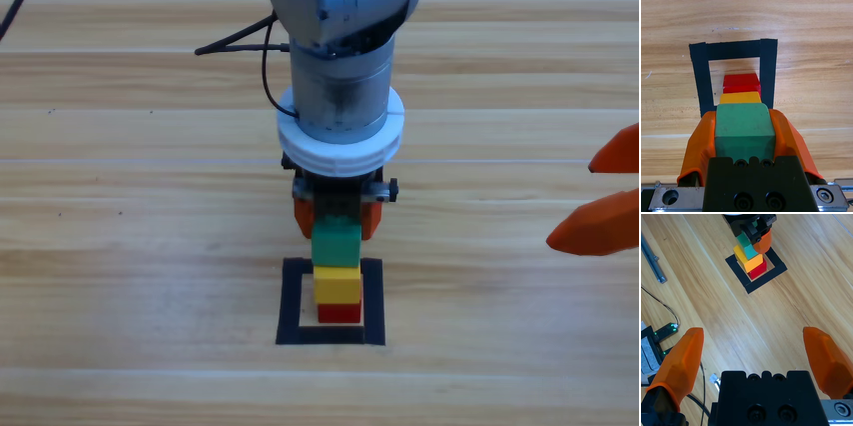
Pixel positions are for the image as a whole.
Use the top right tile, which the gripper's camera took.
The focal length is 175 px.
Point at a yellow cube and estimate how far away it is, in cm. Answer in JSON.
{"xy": [740, 97], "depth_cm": 16.7}
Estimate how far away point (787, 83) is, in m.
0.223
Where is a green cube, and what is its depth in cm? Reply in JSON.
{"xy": [744, 125], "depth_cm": 11.7}
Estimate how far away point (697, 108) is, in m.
0.244
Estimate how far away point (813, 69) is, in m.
0.214
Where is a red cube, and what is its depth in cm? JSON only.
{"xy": [740, 83], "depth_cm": 19.2}
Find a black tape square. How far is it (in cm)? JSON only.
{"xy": [701, 79], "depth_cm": 22.3}
